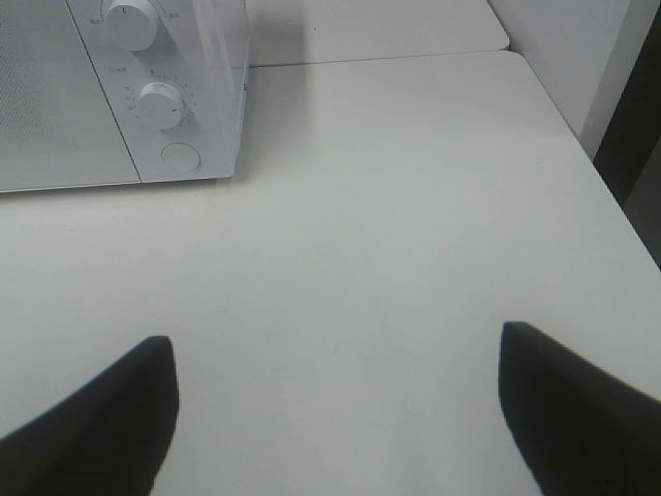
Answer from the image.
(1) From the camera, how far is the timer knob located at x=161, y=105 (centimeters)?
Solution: 43.8
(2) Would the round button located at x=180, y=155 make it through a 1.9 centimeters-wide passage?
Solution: No
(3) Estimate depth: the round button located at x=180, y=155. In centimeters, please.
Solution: 49.6
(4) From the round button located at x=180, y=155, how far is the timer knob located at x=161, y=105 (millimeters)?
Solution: 67
